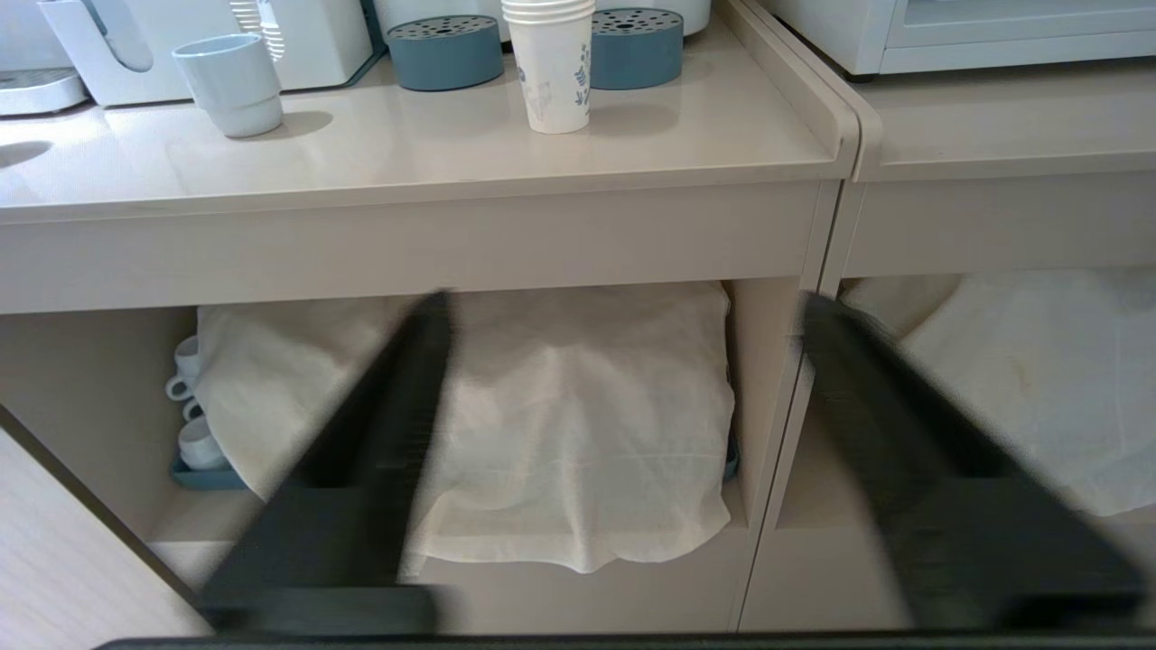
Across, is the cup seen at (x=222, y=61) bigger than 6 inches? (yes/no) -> No
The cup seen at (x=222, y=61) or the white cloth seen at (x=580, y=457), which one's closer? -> The cup
